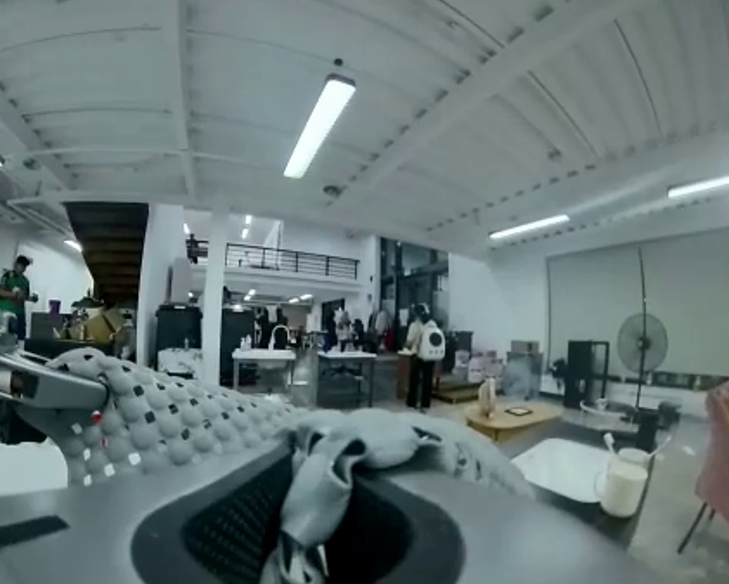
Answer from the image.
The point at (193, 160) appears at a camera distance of 217 cm.
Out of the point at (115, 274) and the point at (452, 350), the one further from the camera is the point at (452, 350).
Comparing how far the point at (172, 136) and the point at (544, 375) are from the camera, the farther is the point at (544, 375).
